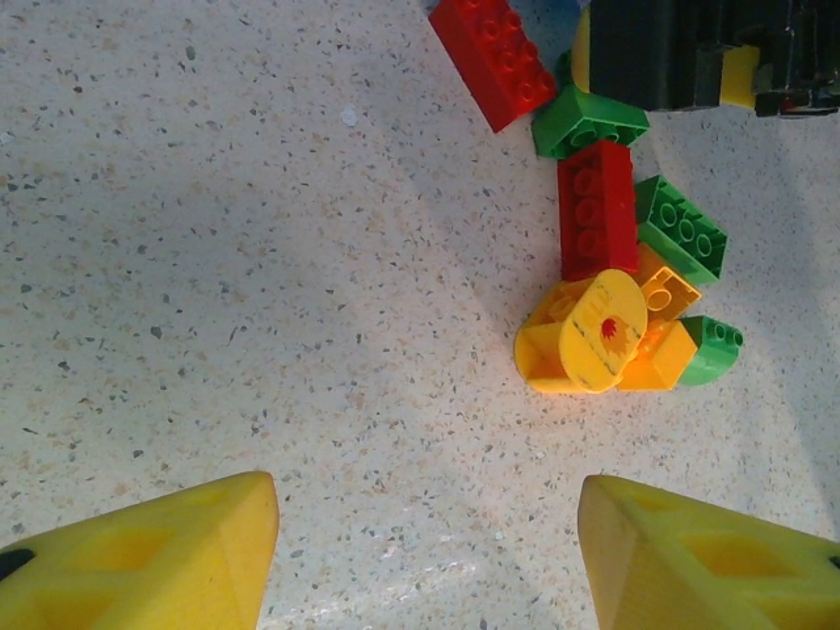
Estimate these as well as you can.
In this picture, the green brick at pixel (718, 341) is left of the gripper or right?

right

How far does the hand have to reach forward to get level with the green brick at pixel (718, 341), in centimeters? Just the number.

16.8

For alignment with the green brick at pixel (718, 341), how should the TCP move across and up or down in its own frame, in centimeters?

right by 15.3 and down by 6.2

